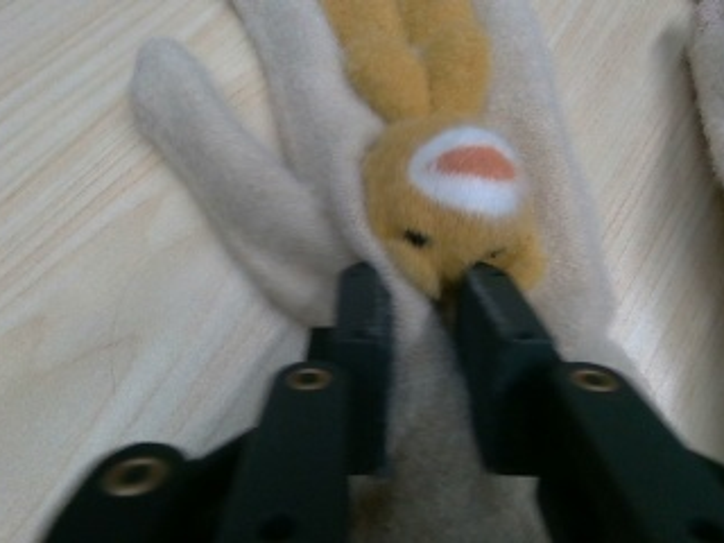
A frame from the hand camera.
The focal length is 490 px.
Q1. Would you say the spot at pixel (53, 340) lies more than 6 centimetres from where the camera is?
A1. yes

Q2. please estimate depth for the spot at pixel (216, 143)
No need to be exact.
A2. It's about 11 centimetres away.

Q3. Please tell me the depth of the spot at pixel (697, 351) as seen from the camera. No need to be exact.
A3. About 11 centimetres.

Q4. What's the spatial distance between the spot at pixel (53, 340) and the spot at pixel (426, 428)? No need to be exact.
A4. Roughly 9 centimetres.

